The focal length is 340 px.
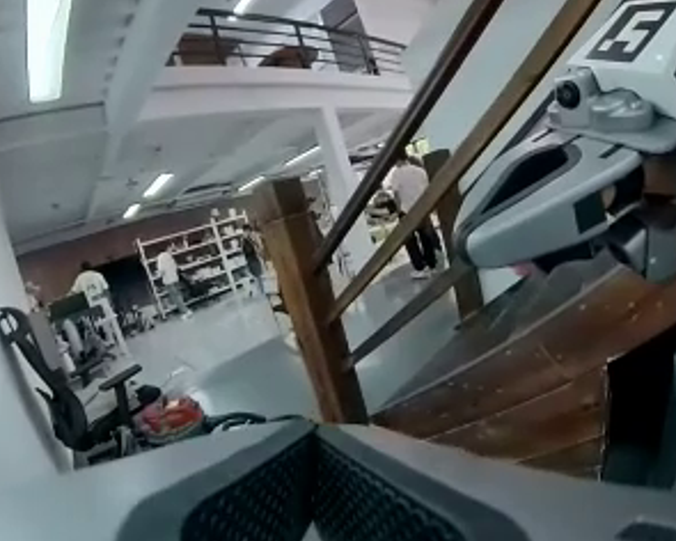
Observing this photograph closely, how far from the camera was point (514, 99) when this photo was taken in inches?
27.20

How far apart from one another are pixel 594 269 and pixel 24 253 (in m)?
6.874

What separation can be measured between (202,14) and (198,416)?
13.584 feet

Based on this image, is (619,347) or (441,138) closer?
(619,347)

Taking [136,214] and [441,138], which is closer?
[441,138]

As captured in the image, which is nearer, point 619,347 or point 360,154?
point 619,347

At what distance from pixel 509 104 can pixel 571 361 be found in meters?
0.708

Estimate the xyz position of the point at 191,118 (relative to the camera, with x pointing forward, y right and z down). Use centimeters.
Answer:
(308.2, -144.6, -152.3)

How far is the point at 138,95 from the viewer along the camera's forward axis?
2.249m

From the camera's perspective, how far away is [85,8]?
1.345 m

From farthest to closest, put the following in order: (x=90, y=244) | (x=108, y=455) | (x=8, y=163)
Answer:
(x=90, y=244) → (x=8, y=163) → (x=108, y=455)

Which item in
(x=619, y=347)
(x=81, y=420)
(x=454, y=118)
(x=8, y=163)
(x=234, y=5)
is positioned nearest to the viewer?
(x=619, y=347)

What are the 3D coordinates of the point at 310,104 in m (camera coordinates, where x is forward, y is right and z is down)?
(3.996, -0.320, -2.055)

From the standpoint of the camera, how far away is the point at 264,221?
139.8 centimetres

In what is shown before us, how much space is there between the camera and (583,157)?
160 millimetres

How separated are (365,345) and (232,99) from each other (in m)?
3.116

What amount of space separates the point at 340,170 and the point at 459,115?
2188mm

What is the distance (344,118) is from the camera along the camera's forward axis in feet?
16.247

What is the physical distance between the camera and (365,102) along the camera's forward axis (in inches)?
184.96

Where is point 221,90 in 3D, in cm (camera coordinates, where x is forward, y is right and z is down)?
(319.7, -119.0, -186.8)

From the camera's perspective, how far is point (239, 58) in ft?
11.935

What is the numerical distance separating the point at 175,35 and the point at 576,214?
237.2 centimetres

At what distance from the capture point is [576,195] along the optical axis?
0.484 feet
